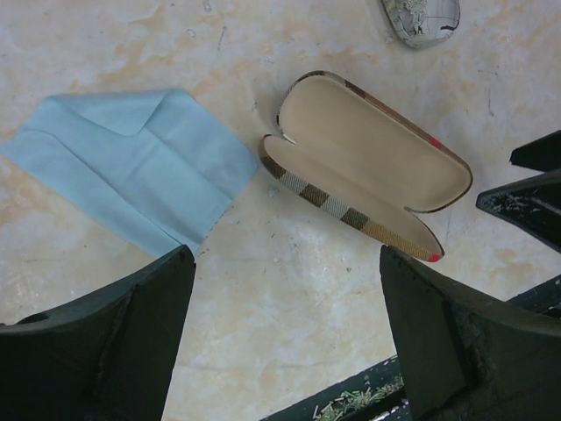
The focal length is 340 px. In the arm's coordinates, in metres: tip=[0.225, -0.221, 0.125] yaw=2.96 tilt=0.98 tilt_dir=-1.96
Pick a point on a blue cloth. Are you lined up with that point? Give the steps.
Blue cloth: at (131, 167)
Going straight down, the gripper lands at: (245, 248)
Offset right in the image ≈ -0.080 m
Offset up in the image ≈ 0.057 m
Image right, in the arm's axes = (cos(yaw), sin(yaw)) = (cos(2.96), sin(2.96)) = (-0.984, 0.181)
Image up, in the arm's axes = (-sin(yaw), cos(yaw)) = (-0.181, -0.984)
Move = offset right × image right + offset up × image up = -0.080 × (-0.984, 0.181) + 0.057 × (-0.181, -0.984) = (0.068, -0.071) m
New position = tip + move = (0.225, -0.221) + (0.068, -0.071) = (0.293, -0.292) m
Distance to move = √(0.068² + (-0.071)²) = 0.098 m
Lined up (within 0.02 m)? 0.098 ≥ 0.02, so no
